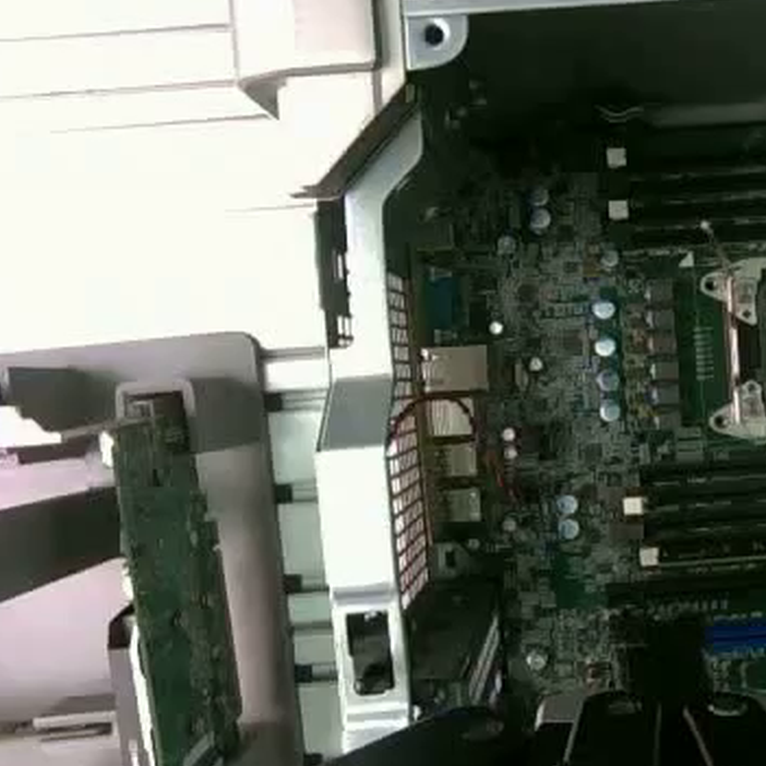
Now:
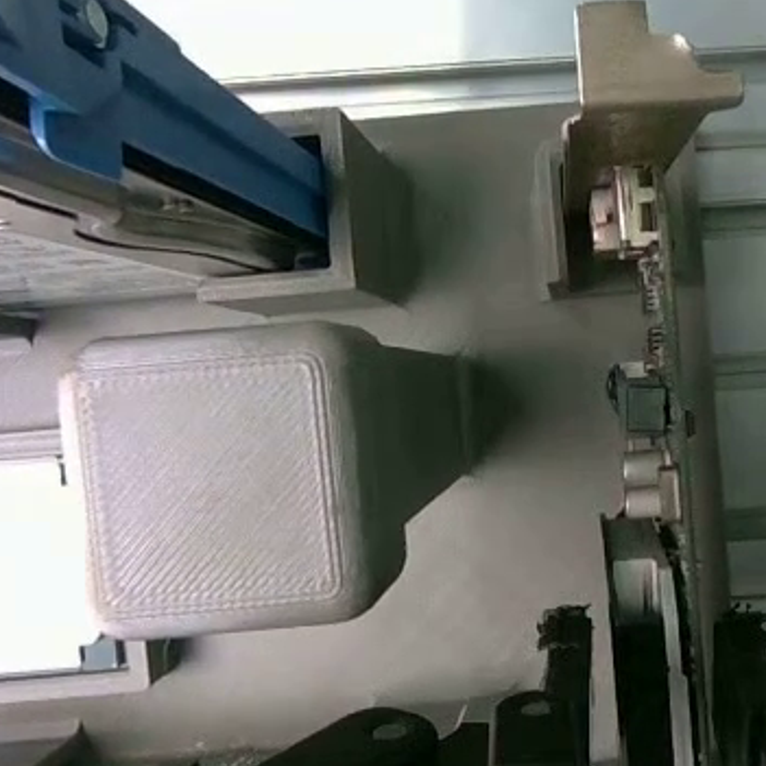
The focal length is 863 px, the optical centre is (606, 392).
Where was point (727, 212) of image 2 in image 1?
[280, 397]
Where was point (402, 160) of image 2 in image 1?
[82, 369]
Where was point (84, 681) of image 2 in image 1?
out of view
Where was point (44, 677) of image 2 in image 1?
out of view
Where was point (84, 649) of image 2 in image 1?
out of view
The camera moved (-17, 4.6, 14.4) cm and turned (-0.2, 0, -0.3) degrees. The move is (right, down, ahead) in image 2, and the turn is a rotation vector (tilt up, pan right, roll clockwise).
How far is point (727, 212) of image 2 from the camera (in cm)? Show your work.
Match in image 1: (280, 397)
Lens distortion: small
With the camera's turn undone = (280, 397) rotated by (0.2, 0, 0.3) degrees = (280, 392)
Shift in x = 280 - 727 = -447 px
Pixels from centre = 280 - 606 = -326 px
Depth = (focal length · move right - pixels from centre · move ahead) / shift = (863 · (-17) - (-326) · 14.4) / (-447) = (-14671 - (-4694.4)) / (-447) = -9976.6 / (-447) = 22.3 cm
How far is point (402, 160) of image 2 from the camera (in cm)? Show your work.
Match in image 1: (82, 369)
Lens distortion: small
With the camera's turn undone = (82, 369) rotated by (0.2, 0, 0.3) degrees = (82, 363)
Shift in x = 82 - 402 = -320 px
Pixels from centre = 82 - 606 = -524 px
Depth = (focal length · move right - pixels from centre · move ahead) / shift = (863 · (-17) - (-524) · 14.4) / (-320) = (-14671 - (-7545.6)) / (-320) = -7125.4 / (-320) = 22.3 cm
